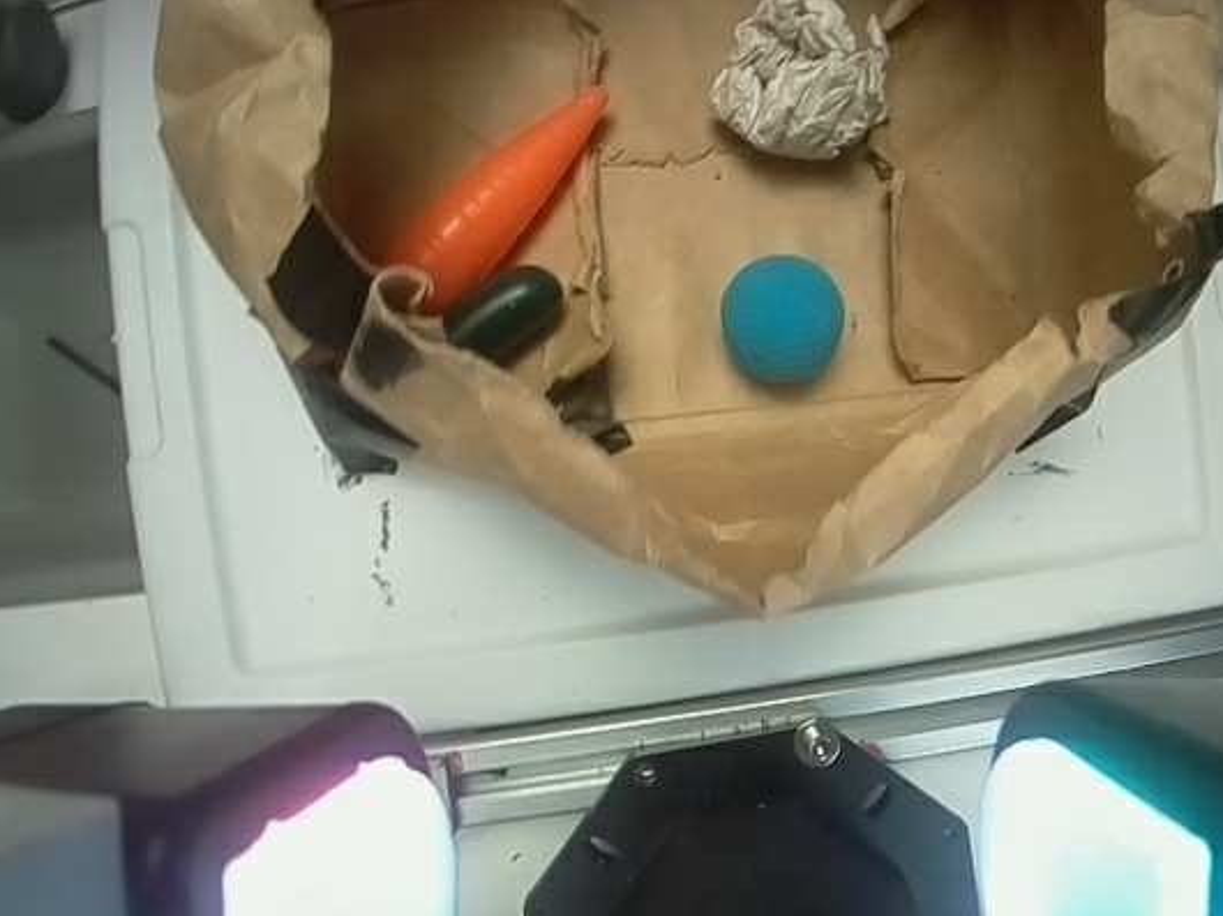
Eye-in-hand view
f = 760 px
* **the smooth teal ball at pixel (x=781, y=321) aperture needed:** 4 centimeters
* **the white paper at pixel (x=799, y=70) breadth:** 6 centimeters
* **less depth (the smooth teal ball at pixel (x=781, y=321) vs the brown paper bag at pixel (x=238, y=84)):** the brown paper bag
* **line length the glossy orange carrot at pixel (x=492, y=192) to the white tray at pixel (x=672, y=614):** 16 centimeters
* **the white paper at pixel (x=799, y=70) camera distance:** 23 centimeters
